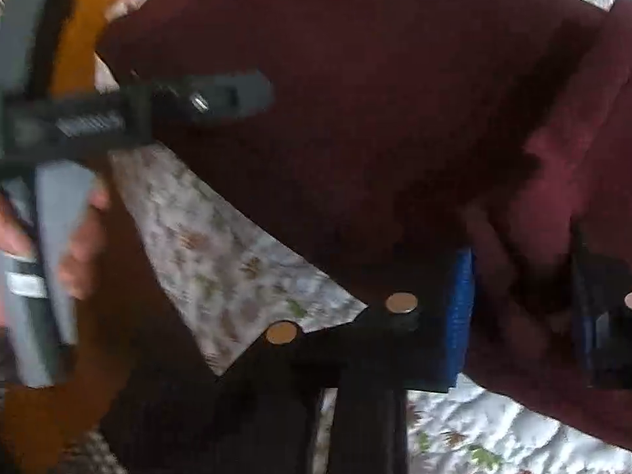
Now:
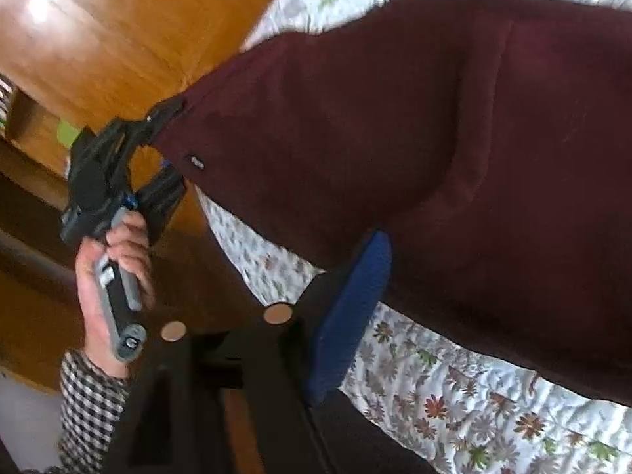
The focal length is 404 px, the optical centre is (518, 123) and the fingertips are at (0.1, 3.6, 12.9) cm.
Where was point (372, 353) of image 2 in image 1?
[233, 289]
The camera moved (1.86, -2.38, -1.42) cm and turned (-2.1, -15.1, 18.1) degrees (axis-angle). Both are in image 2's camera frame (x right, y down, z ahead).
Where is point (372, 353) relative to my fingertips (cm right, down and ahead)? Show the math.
Same point in image 1: (233, 289)
Lens distortion: too large to triangulate
Estimated depth: about 18.6 cm
Right of the camera: about -8.1 cm
Down from the camera: about 12.7 cm
From the fingertips = (right, down, depth) - fingertips = (-8.1, 12.7, 18.6) - (0.1, 3.6, 12.9) = (-8.2, 9.1, 5.7) cm
Is that point where the fingertips would close? no
